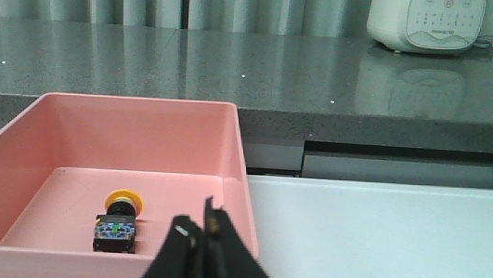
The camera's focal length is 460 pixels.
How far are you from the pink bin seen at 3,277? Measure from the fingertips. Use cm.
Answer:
21.7
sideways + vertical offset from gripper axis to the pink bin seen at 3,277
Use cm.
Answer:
12.2 left; 11.9 down
